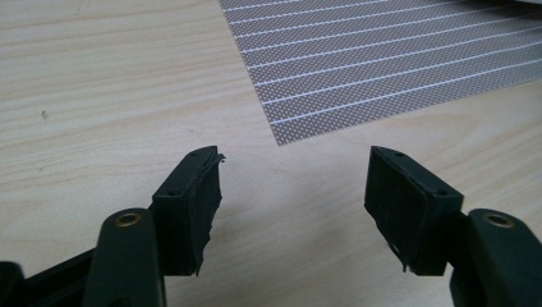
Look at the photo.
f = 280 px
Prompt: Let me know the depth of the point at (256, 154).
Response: Around 5.1in.

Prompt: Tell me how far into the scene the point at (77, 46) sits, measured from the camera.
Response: Around 6.0in.

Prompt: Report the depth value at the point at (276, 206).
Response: Around 4.6in.

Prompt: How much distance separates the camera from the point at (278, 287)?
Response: Around 4.1in.

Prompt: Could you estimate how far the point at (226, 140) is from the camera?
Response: Around 5.2in.

